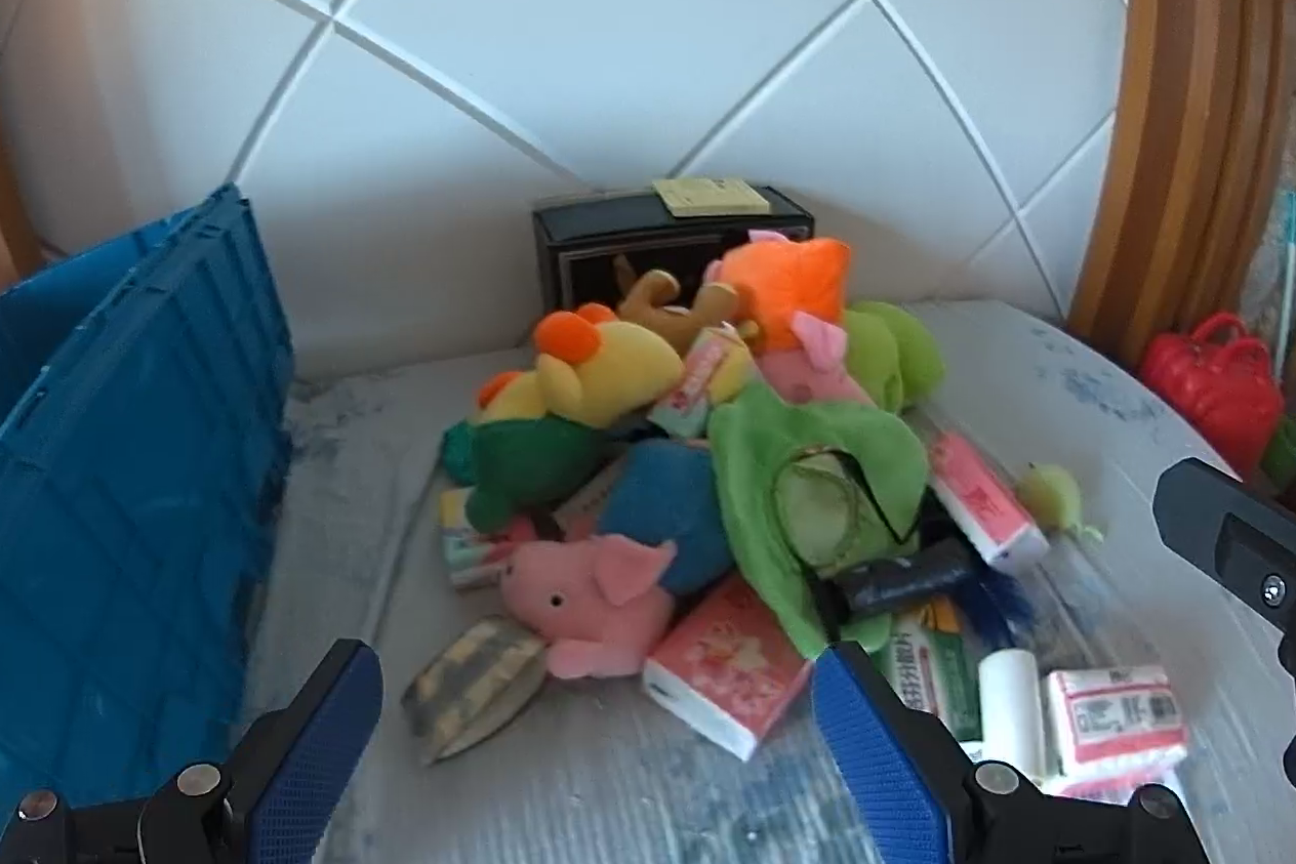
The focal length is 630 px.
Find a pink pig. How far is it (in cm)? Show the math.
Position in the image: (591, 599)
Edge pixels: (509, 611), (673, 602)
Size in the image = √((673 - 509)² + (611 - 602)²) = 164 px
Actual size ≈ 11.0 cm
Distance = focal length · actual size / size in the image = 630 · 11.0 / 164 = 42.3 cm
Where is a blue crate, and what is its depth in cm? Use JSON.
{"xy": [67, 641], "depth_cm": 20.0}
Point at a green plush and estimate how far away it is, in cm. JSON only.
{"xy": [784, 488], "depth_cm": 42.2}
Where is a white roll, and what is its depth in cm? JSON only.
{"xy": [1012, 705], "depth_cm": 34.3}
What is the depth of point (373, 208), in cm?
64.8
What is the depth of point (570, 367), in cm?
43.7
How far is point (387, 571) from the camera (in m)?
0.518
